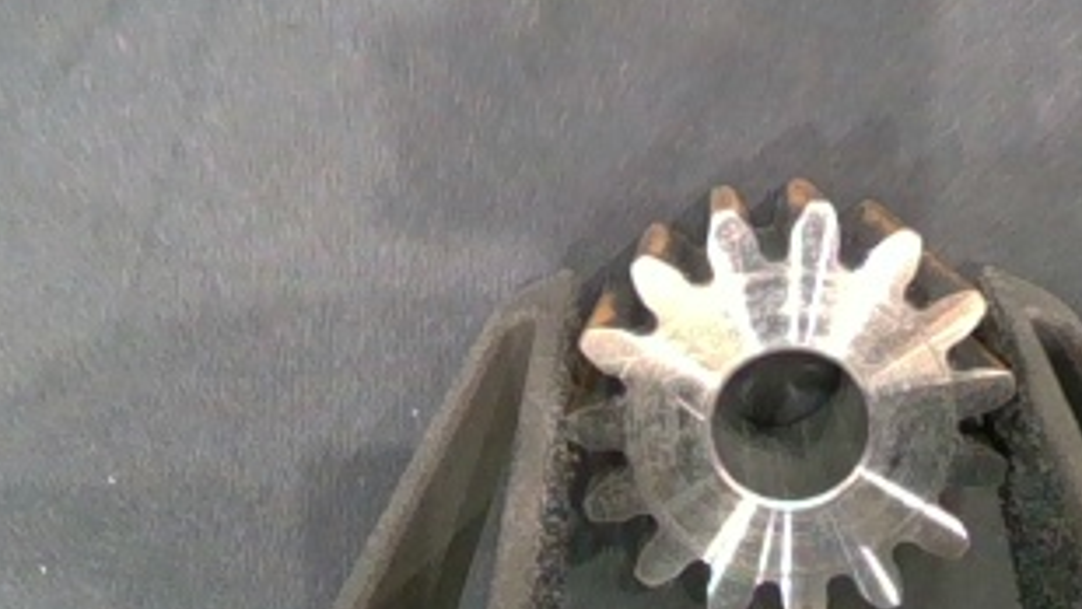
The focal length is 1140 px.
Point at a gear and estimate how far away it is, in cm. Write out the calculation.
Pixel: (786, 411)
Opposite edges: (581, 351), (958, 459)
Apparent size = sqrt((958 - 581)**2 + (459 - 351)**2) = 392 px
Physical size ~ 3.8 cm
Depth = focal length * physical size / apparent size = 1140 * 3.8 / 392 = 11.1 cm
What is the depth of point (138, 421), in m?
0.138
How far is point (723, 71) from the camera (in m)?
0.125
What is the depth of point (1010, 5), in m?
0.122
